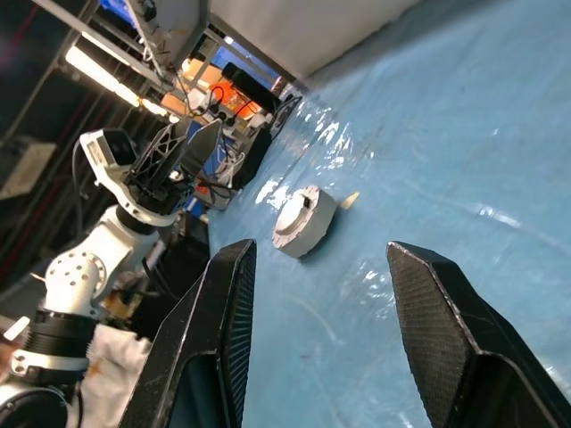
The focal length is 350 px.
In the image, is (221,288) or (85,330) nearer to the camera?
(221,288)

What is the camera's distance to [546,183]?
0.208 meters

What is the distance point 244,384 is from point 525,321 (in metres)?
0.168

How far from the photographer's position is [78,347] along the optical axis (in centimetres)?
34.3

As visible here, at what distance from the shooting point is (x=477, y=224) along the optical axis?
9.22 inches

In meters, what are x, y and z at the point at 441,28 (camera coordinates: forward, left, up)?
(0.460, -0.212, 0.248)

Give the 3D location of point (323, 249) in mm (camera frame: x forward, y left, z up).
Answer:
(404, -49, -37)

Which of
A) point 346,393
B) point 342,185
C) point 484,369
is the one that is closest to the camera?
point 484,369

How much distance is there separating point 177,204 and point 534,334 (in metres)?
0.315

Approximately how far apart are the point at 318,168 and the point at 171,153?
0.283m

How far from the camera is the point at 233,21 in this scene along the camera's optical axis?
112.8cm

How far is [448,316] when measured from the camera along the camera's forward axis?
0.222 ft

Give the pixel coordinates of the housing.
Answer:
(303, 224)

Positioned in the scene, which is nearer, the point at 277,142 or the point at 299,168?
the point at 299,168

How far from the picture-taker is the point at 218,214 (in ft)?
3.798

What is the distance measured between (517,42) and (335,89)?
0.436 meters

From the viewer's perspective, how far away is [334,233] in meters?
0.401

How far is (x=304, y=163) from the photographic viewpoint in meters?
0.638
